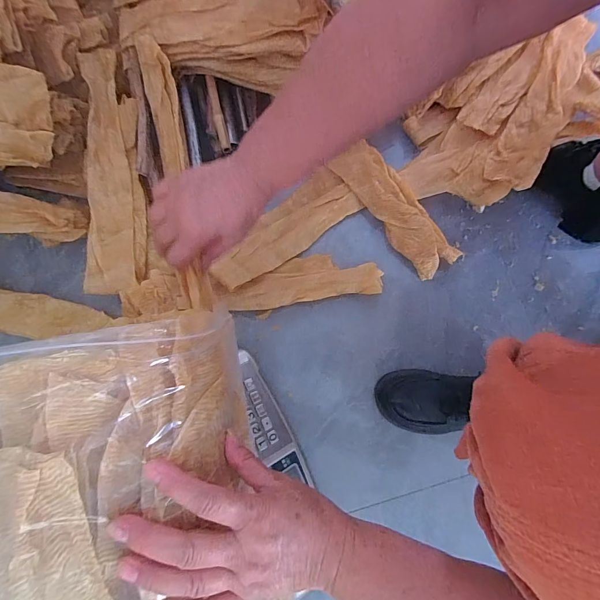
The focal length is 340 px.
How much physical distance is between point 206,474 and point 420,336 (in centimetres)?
41.4

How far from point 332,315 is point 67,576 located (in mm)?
437

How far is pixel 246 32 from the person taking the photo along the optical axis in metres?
0.468

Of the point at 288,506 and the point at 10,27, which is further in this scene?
the point at 10,27

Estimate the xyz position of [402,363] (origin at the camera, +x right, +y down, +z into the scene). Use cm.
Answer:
(16.8, 10.4, 55.3)

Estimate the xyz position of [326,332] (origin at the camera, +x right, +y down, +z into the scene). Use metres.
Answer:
(0.044, 0.054, 0.568)

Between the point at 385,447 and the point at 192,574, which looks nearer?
the point at 192,574

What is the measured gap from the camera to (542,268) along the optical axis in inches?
22.92

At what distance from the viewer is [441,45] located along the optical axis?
0.748 ft

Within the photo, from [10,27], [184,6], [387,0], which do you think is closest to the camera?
[387,0]

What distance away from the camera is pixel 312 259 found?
22.93 inches

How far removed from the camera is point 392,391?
51.6cm

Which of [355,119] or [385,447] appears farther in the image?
[385,447]

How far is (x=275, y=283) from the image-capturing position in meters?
0.567

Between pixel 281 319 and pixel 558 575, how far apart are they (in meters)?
0.462

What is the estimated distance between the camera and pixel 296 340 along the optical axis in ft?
1.858

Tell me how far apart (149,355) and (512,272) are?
589 millimetres

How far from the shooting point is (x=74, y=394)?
231 mm

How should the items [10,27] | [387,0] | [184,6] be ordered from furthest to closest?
[184,6]
[10,27]
[387,0]

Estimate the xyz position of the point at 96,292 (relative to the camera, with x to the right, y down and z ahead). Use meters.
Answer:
(-0.326, -0.012, 0.537)

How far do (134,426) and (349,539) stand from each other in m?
0.181

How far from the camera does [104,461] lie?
231 millimetres

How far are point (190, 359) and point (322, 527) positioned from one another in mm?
162
